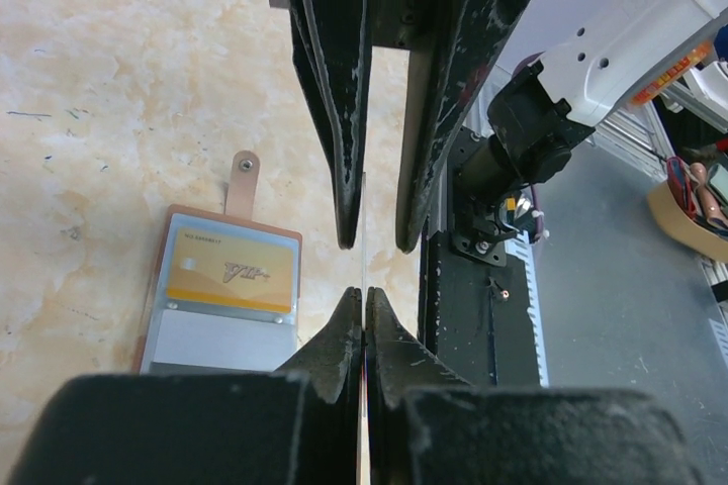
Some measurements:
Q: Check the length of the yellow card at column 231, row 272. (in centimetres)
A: 8.5 centimetres, roughly.
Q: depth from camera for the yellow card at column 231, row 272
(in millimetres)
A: 309 millimetres, roughly.
